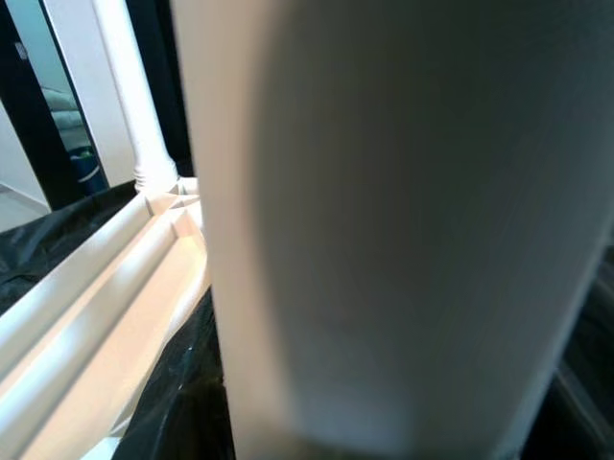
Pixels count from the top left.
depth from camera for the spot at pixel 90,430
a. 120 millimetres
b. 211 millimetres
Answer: b.
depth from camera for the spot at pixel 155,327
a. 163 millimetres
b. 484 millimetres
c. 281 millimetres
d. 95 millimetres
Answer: c.
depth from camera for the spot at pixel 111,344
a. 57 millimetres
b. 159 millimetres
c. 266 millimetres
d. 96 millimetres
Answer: c.
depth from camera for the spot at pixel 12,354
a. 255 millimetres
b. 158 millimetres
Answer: a.
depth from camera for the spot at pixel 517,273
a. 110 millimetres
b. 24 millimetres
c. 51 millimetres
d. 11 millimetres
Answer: c.
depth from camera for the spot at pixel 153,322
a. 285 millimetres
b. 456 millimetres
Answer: a.
